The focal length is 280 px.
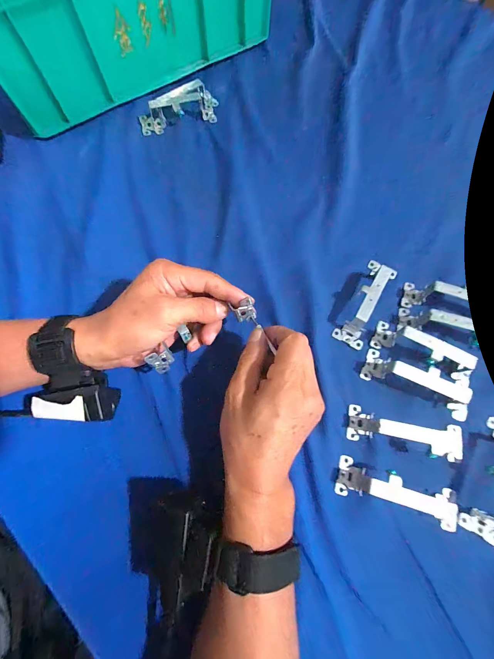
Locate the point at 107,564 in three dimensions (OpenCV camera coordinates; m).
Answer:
(-0.126, 0.212, 0.251)

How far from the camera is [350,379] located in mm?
288

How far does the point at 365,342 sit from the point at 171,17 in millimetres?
494

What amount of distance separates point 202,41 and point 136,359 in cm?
47.8

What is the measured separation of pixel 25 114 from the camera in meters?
0.36

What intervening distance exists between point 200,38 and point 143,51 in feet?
0.29

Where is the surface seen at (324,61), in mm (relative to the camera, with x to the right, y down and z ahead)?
(129, -443, 461)

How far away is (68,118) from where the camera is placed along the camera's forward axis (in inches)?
15.29

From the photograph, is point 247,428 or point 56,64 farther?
point 56,64

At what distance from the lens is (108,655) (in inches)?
8.58

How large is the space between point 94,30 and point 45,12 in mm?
53

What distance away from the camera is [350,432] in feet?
0.89

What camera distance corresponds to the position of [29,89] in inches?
13.57

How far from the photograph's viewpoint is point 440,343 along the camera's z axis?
0.27 meters

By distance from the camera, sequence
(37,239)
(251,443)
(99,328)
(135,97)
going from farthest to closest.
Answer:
1. (37,239)
2. (135,97)
3. (99,328)
4. (251,443)

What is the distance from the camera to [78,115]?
1.287 feet

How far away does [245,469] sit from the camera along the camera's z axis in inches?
8.21

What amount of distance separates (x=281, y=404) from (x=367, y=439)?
125 millimetres

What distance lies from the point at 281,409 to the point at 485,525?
8.68 inches

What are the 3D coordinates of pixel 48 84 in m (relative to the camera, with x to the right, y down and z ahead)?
(-0.250, -0.309, 0.351)

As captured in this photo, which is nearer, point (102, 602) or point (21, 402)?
point (102, 602)

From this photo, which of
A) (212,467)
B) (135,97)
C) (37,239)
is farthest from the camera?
(37,239)

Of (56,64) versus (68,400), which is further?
(56,64)
